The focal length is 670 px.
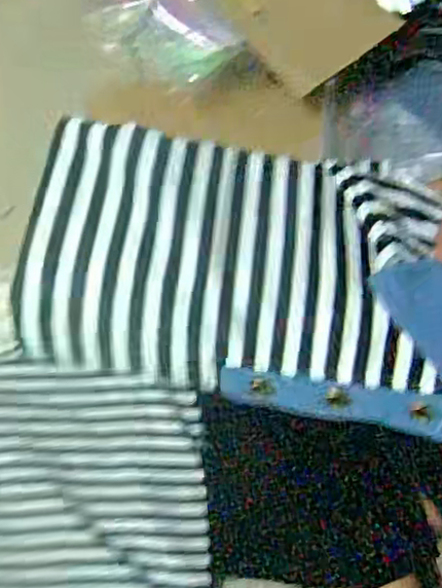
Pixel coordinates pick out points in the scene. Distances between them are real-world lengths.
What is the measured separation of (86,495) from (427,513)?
0.283 meters

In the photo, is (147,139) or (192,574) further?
(192,574)

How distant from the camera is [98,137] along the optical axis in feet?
1.140

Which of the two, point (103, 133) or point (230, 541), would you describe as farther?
point (230, 541)

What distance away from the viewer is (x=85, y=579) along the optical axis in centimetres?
56.1

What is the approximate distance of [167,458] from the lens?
0.588m

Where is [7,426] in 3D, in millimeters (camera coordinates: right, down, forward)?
(-188, 118, 614)

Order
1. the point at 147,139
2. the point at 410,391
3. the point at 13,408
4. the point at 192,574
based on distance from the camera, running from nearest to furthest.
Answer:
the point at 410,391
the point at 147,139
the point at 192,574
the point at 13,408

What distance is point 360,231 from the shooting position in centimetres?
33.2

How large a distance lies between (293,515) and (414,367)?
29.0 centimetres

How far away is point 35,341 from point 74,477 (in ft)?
0.957

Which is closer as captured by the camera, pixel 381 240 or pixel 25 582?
pixel 381 240

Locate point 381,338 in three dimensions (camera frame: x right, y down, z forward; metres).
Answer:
(0.076, 0.021, 0.312)

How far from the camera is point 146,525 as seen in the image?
56.9 cm

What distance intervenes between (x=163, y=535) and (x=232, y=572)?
0.065 metres

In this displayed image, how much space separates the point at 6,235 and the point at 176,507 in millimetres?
342

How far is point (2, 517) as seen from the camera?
587mm

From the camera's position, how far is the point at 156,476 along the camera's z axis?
1.914 feet

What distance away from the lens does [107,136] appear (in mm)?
348

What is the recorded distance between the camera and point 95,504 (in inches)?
22.84

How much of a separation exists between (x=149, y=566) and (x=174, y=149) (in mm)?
365

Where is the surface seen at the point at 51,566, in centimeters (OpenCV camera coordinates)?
(-13.9, 22.6, 56.8)

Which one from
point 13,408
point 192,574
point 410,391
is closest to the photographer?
point 410,391
